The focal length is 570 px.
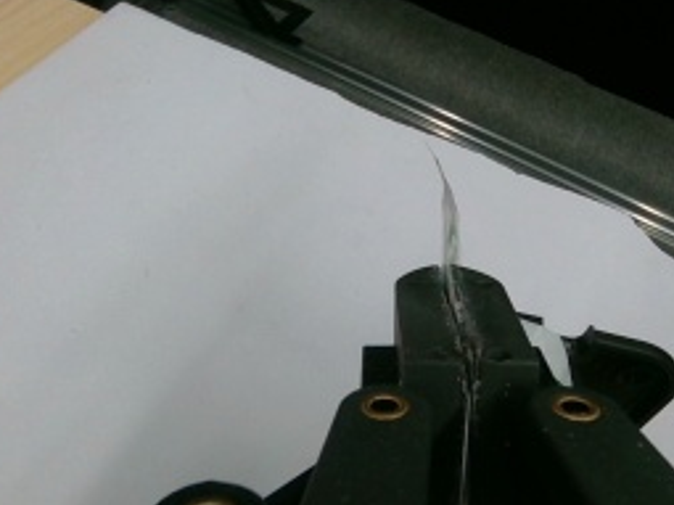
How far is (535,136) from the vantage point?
144.7cm

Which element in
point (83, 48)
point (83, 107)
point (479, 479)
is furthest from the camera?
point (83, 48)

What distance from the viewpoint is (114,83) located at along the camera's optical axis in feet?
1.332

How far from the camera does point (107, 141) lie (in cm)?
37.6

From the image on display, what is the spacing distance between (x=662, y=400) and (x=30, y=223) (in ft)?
1.075

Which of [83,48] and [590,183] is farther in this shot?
[590,183]

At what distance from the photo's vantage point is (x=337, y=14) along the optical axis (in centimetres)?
164.9

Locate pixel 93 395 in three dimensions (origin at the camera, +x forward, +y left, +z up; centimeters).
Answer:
(28.5, 11.7, -6.9)

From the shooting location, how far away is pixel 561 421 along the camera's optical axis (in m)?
0.066

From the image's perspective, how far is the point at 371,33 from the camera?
5.298 feet

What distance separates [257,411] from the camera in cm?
28.6

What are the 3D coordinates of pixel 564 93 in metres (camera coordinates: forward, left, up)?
(1.552, -0.632, 0.441)

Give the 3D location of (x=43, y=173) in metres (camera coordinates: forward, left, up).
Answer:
(0.358, 0.173, 0.047)

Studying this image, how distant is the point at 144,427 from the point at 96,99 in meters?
0.228

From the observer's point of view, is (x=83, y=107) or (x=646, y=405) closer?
(x=646, y=405)

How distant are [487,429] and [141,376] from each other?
0.245 meters

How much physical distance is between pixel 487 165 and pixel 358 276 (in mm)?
132

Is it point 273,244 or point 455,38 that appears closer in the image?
point 273,244

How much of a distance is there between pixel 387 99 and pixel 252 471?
4.249ft

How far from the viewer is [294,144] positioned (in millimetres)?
389

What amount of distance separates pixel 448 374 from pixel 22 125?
376 mm

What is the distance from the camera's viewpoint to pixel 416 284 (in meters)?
0.122

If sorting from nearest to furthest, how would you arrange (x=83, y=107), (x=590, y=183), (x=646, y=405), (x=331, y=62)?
(x=646, y=405)
(x=83, y=107)
(x=590, y=183)
(x=331, y=62)
